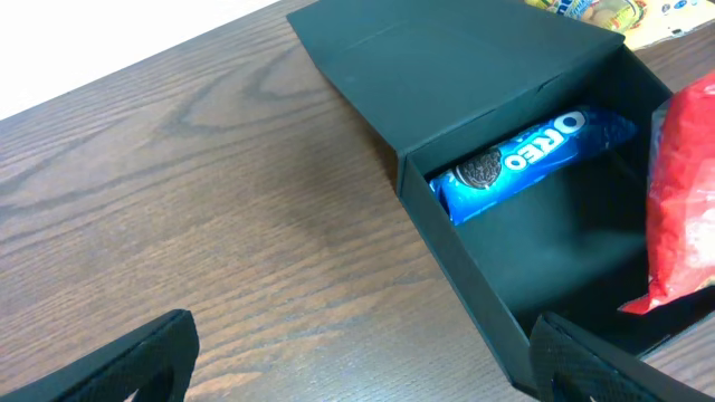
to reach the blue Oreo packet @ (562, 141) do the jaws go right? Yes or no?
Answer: yes
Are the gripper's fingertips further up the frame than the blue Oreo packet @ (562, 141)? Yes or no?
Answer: No.
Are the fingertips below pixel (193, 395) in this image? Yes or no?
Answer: No.
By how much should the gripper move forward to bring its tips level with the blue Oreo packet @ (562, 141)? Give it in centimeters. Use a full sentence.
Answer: Ignoring sideways offset, the blue Oreo packet @ (562, 141) is ahead of the fingertips along the approach axis by 21.6 centimeters.
